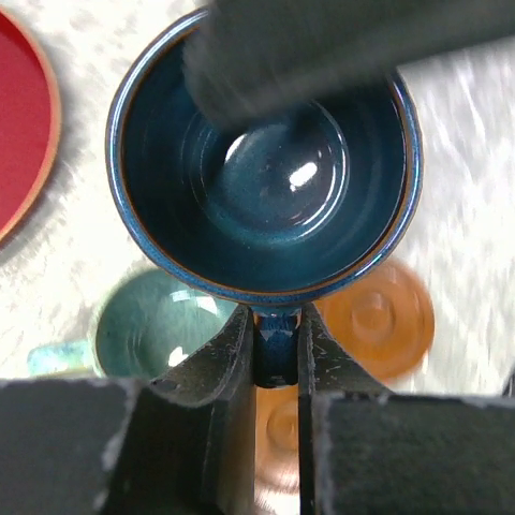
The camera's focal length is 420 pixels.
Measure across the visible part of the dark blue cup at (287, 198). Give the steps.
True size ≈ 8.0 cm
Edges: (125, 78), (375, 264)
Size in pixels = √((375 - 125)² + (264 - 78)²) = 312 px
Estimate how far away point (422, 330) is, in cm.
35.7
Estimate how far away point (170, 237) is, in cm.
11.5
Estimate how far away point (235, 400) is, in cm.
6.4
